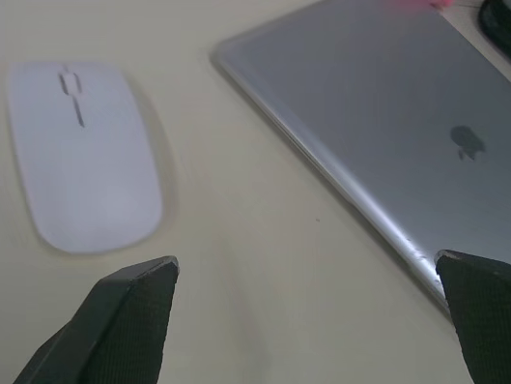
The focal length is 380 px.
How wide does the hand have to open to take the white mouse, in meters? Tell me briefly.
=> Something like 0.063 m.
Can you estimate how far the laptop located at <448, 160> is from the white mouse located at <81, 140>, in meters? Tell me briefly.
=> Best guess: 0.234 m.
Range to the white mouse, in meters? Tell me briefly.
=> Depth: 0.197 m.
